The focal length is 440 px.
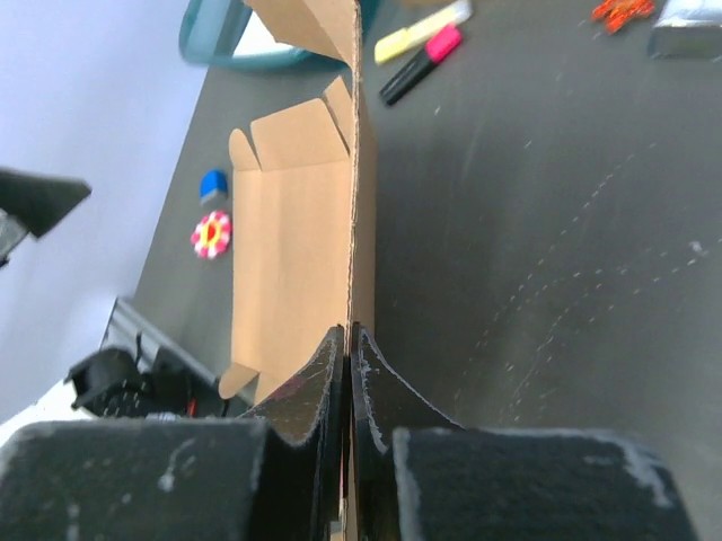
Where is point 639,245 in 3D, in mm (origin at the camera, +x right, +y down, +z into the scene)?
(213, -22, 335)

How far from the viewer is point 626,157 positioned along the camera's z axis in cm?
35.1

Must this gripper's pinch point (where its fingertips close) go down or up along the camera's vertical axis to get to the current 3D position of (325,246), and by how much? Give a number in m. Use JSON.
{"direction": "up", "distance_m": 0.048}

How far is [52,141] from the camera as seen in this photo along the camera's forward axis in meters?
0.691

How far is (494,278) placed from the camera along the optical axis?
0.400 metres

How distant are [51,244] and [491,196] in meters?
0.716

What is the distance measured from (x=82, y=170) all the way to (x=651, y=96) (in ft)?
2.616

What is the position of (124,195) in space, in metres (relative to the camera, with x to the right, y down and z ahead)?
(-0.427, -0.142, 0.793)

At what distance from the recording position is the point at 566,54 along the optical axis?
396 millimetres

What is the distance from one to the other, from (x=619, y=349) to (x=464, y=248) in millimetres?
157

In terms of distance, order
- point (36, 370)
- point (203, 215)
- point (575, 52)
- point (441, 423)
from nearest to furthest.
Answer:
point (441, 423) < point (575, 52) < point (203, 215) < point (36, 370)

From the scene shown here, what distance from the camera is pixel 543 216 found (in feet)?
1.256

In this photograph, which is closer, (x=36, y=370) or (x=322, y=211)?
(x=322, y=211)

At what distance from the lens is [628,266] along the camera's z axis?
0.336 meters

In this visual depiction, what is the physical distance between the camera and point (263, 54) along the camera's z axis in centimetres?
54.3

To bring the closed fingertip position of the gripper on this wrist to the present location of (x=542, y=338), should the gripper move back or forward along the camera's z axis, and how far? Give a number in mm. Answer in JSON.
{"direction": "forward", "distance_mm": 217}

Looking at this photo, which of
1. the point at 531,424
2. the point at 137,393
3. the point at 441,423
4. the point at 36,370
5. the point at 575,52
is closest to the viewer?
the point at 441,423

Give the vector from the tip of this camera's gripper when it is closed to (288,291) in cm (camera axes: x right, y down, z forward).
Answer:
(-7.6, -0.2, 33.6)

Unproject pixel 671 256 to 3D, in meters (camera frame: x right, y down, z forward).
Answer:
(0.228, -0.013, 0.320)

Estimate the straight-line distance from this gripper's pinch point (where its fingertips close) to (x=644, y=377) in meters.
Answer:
0.275

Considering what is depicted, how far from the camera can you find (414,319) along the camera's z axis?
442 millimetres

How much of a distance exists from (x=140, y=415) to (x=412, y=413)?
578 millimetres

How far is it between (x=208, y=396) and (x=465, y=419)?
377 millimetres

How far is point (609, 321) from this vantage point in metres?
0.338

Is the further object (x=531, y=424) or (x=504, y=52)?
(x=504, y=52)

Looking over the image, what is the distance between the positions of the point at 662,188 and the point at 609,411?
0.173 meters

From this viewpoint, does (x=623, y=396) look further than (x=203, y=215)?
No
